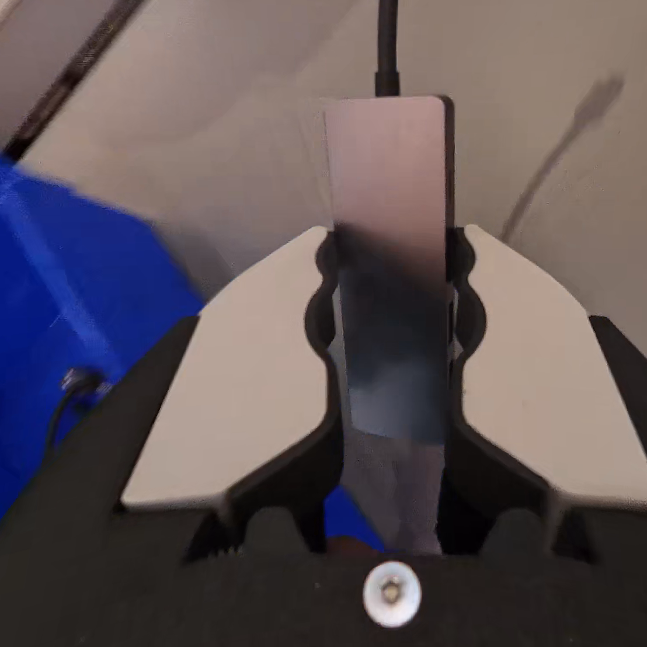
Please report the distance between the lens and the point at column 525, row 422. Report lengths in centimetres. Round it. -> 7 centimetres
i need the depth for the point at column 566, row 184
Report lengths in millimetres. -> 208 millimetres
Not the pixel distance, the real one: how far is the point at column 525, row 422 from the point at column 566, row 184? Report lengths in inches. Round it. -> 7 inches
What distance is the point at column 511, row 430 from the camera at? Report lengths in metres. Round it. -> 0.07 metres
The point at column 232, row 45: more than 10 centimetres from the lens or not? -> Yes
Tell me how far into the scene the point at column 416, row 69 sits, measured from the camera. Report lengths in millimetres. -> 242 millimetres
